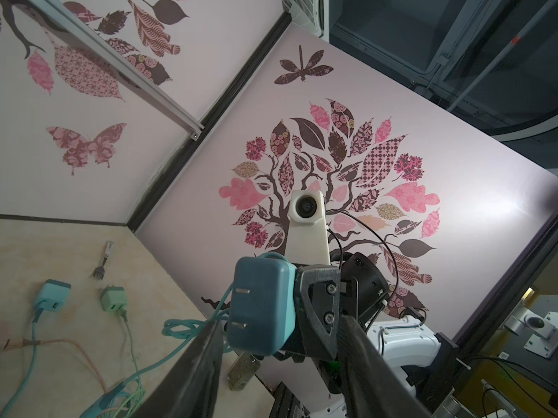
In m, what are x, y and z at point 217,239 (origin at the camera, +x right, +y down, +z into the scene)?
(-0.218, 0.098, 0.836)

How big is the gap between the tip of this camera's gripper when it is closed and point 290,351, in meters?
0.094

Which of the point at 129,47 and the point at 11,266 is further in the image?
the point at 129,47

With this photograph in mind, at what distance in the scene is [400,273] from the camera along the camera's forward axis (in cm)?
69.6

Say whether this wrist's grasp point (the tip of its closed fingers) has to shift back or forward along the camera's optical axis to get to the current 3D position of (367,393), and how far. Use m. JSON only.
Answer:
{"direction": "back", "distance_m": 0.029}

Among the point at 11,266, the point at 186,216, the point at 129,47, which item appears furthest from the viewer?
the point at 186,216

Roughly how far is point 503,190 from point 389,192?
29.8 centimetres

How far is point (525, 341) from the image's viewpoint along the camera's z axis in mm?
630

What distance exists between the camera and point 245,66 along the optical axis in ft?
2.842

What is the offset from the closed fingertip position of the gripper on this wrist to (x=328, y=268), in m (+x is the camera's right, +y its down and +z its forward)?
(0.041, -0.003, 0.092)

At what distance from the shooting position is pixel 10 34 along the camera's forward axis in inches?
15.80

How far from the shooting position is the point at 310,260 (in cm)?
23.6

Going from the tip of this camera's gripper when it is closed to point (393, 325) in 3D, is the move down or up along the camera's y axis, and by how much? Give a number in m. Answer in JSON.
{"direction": "down", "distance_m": 0.130}

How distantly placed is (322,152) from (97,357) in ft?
2.402

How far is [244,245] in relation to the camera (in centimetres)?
81.2

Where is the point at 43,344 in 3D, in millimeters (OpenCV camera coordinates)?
(-383, 206, 389)

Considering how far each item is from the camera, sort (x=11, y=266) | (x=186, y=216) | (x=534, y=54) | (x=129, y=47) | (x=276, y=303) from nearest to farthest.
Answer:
1. (x=276, y=303)
2. (x=11, y=266)
3. (x=129, y=47)
4. (x=186, y=216)
5. (x=534, y=54)

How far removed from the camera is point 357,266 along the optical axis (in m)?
0.286

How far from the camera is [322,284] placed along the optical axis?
0.623 ft

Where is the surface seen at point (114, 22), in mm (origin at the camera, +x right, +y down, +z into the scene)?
(-366, -387, 501)

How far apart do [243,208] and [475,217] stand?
70.4cm

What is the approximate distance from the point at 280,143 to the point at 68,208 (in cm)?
66.7

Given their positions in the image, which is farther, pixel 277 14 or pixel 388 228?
pixel 277 14

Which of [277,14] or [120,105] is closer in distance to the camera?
[120,105]

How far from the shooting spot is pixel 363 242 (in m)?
0.727

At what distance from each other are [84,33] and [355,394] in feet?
2.210

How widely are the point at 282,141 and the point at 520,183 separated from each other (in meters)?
0.703
